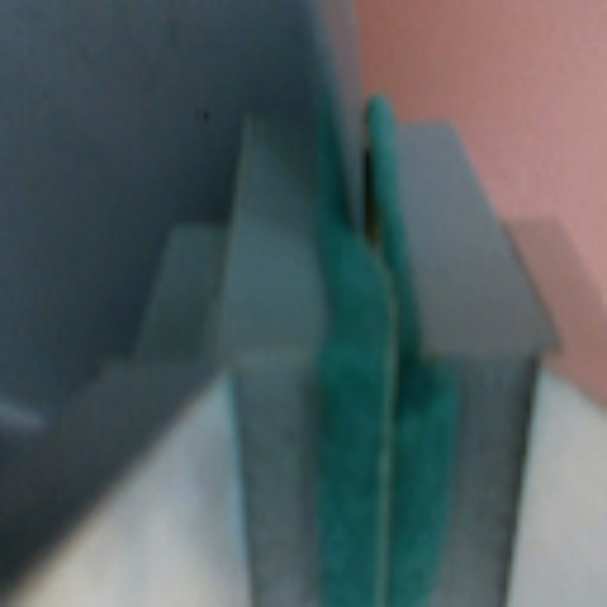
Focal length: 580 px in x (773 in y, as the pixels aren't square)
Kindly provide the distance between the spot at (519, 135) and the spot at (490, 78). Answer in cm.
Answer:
1.9 centimetres or so.
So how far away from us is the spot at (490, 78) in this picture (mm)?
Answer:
Its depth is about 180 millimetres.
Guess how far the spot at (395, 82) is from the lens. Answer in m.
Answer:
Estimated at 0.175 metres.
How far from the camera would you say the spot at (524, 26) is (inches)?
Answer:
Somewhere near 7.0 inches.
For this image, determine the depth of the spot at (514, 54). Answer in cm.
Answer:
Approximately 18.0 centimetres.
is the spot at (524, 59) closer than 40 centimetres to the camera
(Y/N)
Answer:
Y
